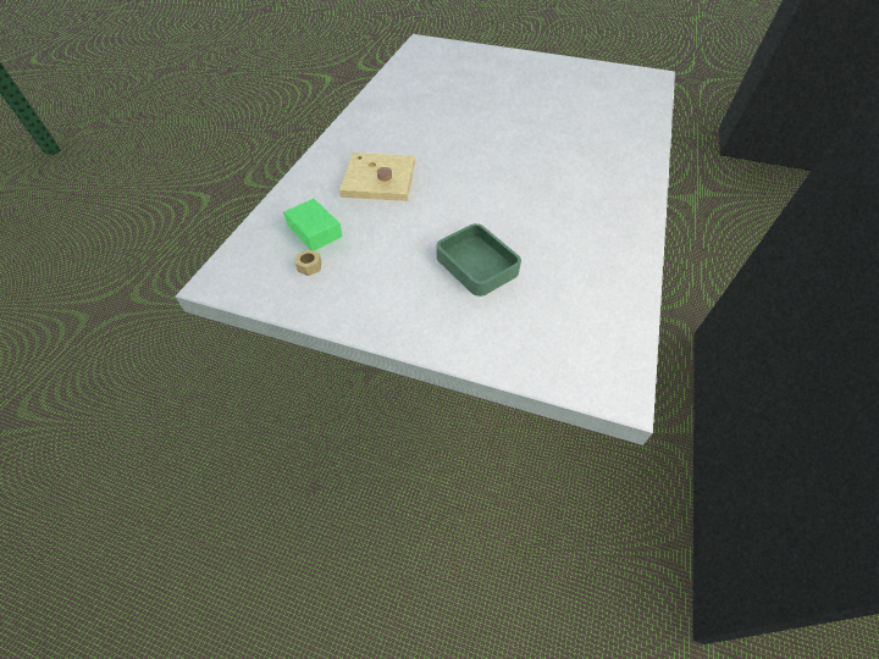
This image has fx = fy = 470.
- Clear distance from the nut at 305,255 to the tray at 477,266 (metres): 0.133 meters
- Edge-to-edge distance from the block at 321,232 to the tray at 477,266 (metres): 0.118 meters
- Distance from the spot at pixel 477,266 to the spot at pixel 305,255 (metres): 0.196 meters
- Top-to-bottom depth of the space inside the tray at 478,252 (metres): 0.016 meters
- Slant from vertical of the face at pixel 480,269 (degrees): 90°
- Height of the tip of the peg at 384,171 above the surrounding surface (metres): 0.009 meters
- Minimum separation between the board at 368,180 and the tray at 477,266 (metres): 0.103 meters
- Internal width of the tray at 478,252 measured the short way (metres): 0.059 meters
